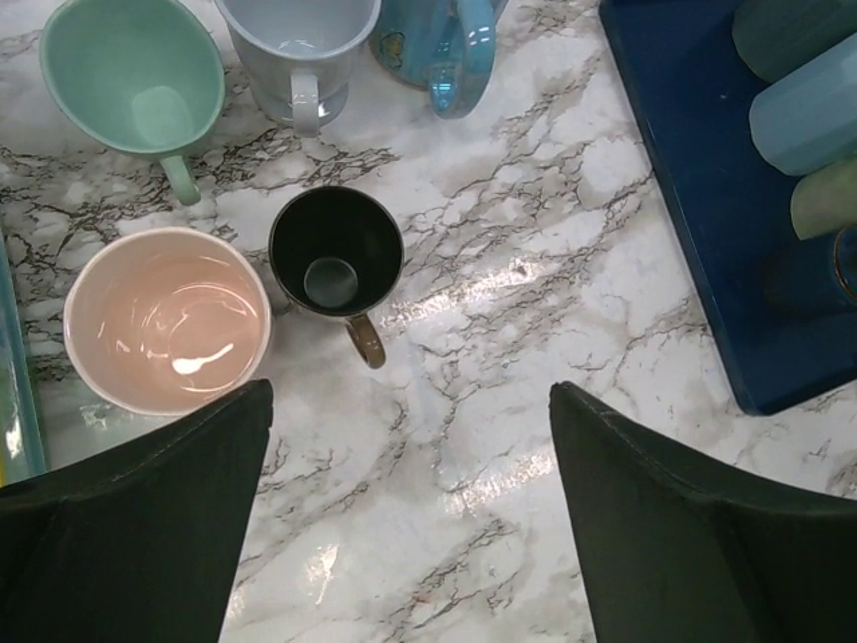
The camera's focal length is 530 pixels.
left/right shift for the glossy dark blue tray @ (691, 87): Right by 8.9 inches
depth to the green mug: 12.3 inches
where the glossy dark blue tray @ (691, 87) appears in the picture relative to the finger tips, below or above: Above
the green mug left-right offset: Left by 6.9 inches
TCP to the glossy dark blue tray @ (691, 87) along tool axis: 13.9 inches
